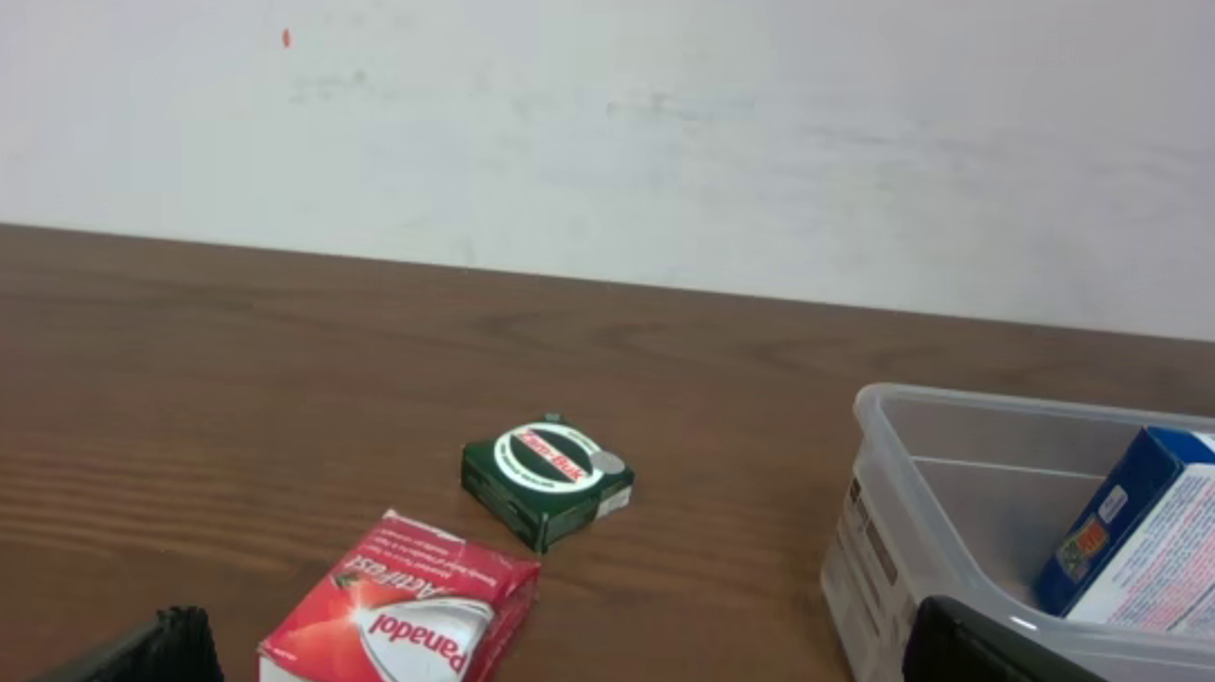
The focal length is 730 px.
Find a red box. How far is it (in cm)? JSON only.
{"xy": [383, 651], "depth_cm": 24.6}
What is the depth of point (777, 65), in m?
0.529
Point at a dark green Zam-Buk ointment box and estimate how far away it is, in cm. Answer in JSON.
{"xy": [547, 479], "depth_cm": 34.7}
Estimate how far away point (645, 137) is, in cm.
56.0
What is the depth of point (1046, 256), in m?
0.600
